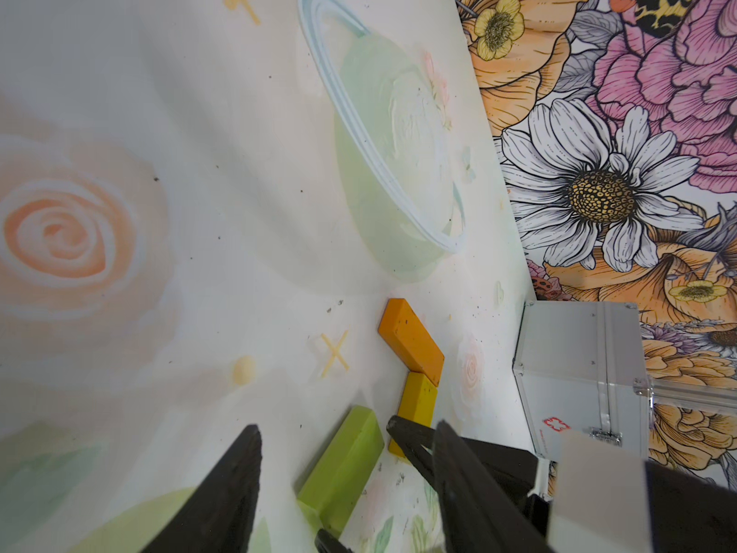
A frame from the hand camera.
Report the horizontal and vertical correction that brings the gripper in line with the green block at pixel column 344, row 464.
left by 4 millimeters; down by 84 millimeters
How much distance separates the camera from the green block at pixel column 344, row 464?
176 millimeters
